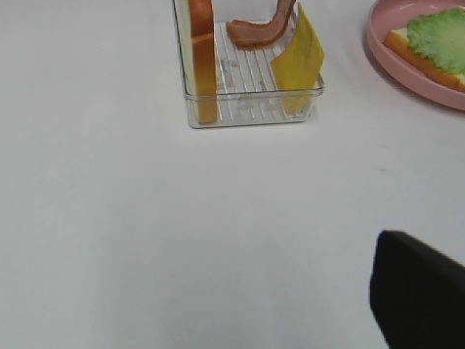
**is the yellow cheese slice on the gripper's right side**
yes

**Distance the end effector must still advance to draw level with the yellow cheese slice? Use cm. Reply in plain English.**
Looks like 39.0 cm.

